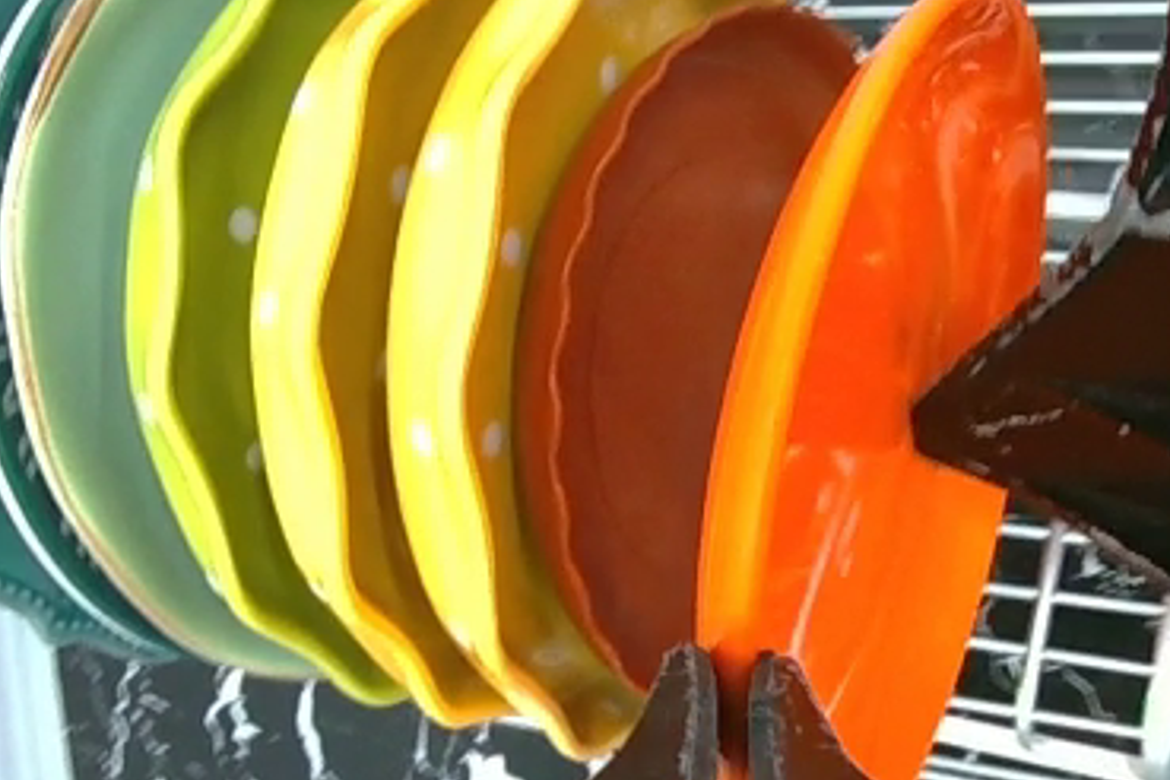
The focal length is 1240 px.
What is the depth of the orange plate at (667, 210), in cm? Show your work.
True span ≈ 13.1 cm
Edge pixels: (568, 605), (736, 13)
Span in the image = sqrt((736 - 568)^2 + (605 - 13)^2) = 615 px
Depth = focal length * true span / span in the image = 1240 * 13.1 / 615 = 26.4 cm
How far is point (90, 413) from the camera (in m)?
0.247
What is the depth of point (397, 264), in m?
0.217
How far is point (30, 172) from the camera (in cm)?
23.3
